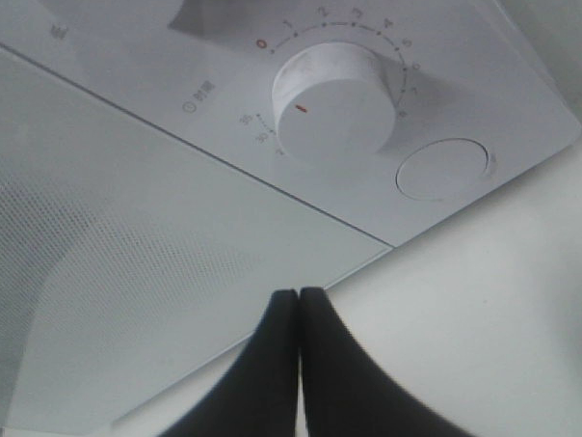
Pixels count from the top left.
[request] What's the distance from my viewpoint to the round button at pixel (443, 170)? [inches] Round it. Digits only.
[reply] 7
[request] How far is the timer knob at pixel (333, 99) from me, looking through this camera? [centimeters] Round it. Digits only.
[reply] 13
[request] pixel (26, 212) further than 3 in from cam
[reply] Yes
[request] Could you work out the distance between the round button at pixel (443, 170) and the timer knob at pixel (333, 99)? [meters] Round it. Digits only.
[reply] 0.07
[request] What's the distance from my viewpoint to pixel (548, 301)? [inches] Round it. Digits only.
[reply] 7
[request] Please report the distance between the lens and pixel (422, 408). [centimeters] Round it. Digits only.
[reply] 7
